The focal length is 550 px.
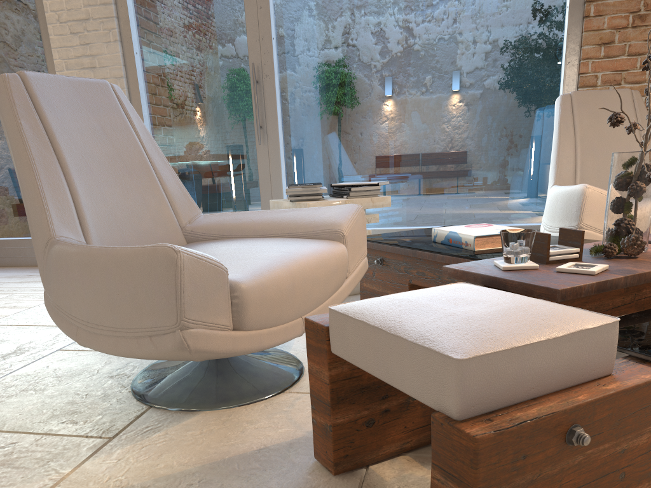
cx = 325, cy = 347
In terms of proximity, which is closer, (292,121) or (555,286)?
(555,286)

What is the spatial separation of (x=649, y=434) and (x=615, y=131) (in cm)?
264

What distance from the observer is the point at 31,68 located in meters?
4.12

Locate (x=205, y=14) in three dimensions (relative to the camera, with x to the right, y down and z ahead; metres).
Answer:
(-0.81, -2.25, 3.74)

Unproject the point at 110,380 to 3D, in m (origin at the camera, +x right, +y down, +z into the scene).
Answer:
(-0.74, 0.12, 1.92)

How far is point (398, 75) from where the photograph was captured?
3.60 meters

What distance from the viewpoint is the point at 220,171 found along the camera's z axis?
13.3 ft

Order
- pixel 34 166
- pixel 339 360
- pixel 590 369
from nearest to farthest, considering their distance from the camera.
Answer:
pixel 590 369 → pixel 339 360 → pixel 34 166

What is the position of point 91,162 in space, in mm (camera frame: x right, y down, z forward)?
(-764, -603, 1807)

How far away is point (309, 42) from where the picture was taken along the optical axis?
366 centimetres

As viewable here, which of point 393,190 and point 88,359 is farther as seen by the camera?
point 393,190

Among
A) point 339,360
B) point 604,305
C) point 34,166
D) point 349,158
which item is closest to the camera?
point 339,360

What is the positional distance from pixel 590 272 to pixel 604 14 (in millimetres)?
2716

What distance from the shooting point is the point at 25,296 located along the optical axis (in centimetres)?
341

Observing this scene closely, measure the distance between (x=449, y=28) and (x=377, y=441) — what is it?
317 centimetres

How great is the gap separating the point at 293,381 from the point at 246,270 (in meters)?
0.47

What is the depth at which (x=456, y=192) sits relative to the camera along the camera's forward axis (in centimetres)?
375

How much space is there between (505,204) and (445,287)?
286 cm

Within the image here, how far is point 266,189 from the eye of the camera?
13.0 feet

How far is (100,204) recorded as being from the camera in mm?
1800

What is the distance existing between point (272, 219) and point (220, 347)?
0.84m

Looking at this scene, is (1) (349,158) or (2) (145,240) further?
(1) (349,158)

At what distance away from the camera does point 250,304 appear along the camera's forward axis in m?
1.41
